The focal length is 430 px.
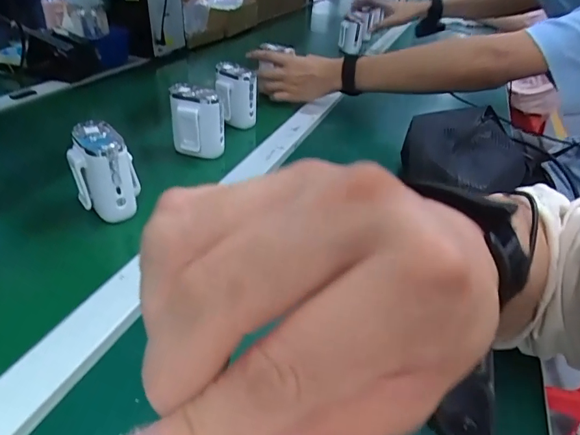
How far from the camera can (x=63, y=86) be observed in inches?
30.06

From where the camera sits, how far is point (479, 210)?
6.47 inches

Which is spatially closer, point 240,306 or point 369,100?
point 240,306

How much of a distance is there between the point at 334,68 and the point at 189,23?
1.691 ft

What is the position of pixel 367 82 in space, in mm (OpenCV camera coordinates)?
(132, -228, 720)

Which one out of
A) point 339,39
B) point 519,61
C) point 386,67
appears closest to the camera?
point 519,61

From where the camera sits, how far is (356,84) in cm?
72.9

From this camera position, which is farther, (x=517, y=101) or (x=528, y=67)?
(x=517, y=101)

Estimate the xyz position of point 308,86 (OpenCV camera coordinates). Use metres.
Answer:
(0.031, -0.226, 0.731)

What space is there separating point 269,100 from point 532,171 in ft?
1.463

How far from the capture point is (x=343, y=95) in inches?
28.19

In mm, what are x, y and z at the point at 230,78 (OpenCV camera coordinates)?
(-86, -202, 619)

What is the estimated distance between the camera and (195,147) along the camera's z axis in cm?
55.8

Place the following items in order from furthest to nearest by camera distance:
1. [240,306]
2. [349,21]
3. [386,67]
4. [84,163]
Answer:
[349,21] → [386,67] → [84,163] → [240,306]

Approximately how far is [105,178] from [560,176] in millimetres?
848

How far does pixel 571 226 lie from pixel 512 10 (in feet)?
2.941

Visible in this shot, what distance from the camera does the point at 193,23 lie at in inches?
40.33

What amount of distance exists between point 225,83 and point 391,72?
0.263 metres

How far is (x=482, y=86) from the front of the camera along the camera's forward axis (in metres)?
0.609

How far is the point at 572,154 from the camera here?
845mm

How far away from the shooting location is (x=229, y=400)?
0.093 m

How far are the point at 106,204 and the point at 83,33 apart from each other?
54.9 centimetres

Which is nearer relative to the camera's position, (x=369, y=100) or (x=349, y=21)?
(x=369, y=100)
